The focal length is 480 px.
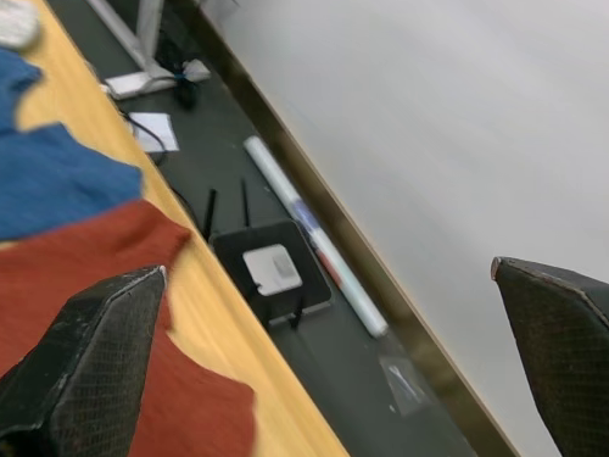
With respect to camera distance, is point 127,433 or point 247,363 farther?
point 247,363

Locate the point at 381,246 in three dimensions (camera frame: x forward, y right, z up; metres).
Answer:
(1.099, 0.177, -0.041)

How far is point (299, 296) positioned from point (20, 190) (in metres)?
0.775

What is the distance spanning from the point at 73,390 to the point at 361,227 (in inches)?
42.72

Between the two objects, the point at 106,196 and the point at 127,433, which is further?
the point at 106,196

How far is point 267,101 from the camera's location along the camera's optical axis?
4.120ft

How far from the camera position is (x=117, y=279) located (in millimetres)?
87

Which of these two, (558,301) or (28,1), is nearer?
(558,301)

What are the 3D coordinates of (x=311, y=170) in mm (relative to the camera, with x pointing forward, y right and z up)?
(1189, 17, 147)

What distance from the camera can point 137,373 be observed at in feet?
0.285

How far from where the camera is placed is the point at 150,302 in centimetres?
9.6

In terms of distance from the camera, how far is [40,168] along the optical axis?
0.992 ft

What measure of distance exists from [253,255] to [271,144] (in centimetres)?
37.5

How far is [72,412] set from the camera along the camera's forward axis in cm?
6.2

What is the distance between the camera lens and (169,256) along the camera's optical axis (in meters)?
0.295

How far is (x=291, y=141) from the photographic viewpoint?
1.214m

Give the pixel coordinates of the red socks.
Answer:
[11,288]

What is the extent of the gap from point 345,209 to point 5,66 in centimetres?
88.0
